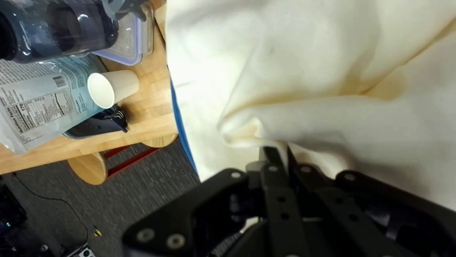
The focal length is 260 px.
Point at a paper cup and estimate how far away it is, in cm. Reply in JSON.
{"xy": [113, 85], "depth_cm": 57.7}
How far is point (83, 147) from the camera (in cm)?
88.6
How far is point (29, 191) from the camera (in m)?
4.32
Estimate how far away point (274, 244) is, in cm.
7.2
